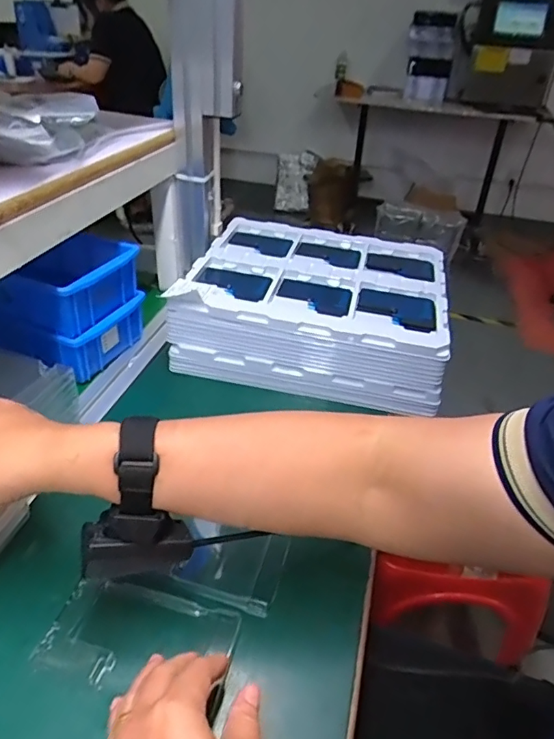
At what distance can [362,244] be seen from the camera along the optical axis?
76.3 centimetres

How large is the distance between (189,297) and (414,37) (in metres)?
2.080

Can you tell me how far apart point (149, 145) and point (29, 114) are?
0.663 feet

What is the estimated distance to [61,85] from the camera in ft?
7.718

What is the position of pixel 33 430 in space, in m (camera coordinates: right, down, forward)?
(-0.156, 0.039, 0.332)

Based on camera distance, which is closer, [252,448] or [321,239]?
[252,448]

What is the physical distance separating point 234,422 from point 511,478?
0.171 metres

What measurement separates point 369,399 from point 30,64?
8.396 feet

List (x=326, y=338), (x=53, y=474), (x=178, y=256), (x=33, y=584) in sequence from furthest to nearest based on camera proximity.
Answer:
(x=178, y=256) > (x=326, y=338) > (x=33, y=584) > (x=53, y=474)

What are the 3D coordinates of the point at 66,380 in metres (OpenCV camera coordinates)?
(-0.199, 0.011, 0.491)

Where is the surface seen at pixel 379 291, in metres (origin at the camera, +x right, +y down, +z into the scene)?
(0.128, -0.098, 0.650)

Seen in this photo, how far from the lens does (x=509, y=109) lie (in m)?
2.265

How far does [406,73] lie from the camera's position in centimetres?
240.2

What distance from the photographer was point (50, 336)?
0.558 metres

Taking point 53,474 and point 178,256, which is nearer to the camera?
point 53,474

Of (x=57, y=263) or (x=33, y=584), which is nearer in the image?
(x=33, y=584)

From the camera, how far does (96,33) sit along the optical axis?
2386 mm

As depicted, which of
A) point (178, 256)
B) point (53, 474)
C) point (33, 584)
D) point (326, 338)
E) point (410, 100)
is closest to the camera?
point (53, 474)

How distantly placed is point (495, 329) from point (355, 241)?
160.0cm

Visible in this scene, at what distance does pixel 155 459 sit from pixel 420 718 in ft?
1.091

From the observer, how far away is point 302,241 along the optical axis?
2.531 ft

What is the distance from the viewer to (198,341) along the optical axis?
0.605 metres

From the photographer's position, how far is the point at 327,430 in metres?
0.339
